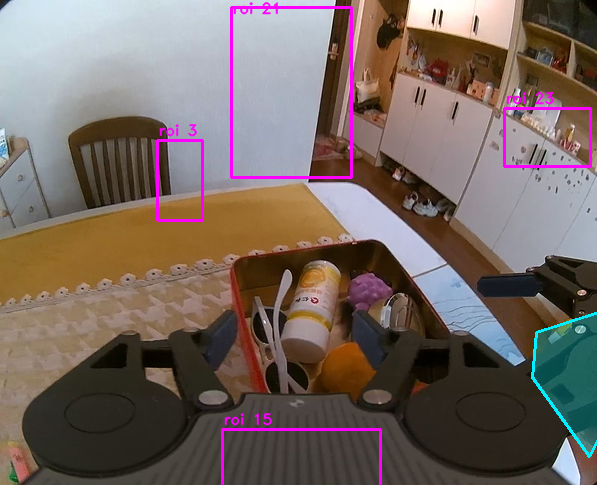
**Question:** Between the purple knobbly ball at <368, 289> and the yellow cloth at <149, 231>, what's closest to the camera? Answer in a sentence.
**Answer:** The purple knobbly ball is the nearer one.

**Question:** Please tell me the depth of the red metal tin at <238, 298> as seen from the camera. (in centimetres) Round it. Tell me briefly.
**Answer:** 24 centimetres from the camera.

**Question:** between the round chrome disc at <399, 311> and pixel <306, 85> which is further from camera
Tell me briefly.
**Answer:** Pixel <306, 85>.

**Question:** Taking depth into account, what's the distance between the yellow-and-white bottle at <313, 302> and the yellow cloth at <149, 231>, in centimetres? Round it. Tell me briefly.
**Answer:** Roughly 28 centimetres.

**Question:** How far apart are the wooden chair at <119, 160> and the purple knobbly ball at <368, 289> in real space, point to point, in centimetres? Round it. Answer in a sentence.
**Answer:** It's about 104 centimetres.

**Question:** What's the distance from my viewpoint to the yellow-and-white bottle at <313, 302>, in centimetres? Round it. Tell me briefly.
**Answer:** About 26 centimetres.

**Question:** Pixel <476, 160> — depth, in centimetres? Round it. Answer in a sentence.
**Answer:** It's about 159 centimetres away.

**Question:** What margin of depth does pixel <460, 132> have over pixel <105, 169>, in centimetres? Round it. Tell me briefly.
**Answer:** 75 centimetres, approximately.

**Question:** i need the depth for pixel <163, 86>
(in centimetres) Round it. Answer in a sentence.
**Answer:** It's about 83 centimetres away.

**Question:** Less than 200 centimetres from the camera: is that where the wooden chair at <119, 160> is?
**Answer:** Yes

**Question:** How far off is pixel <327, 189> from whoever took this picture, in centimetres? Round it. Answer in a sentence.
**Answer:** I'd say 54 centimetres.

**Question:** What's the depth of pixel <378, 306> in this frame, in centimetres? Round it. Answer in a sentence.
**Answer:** That's 25 centimetres.

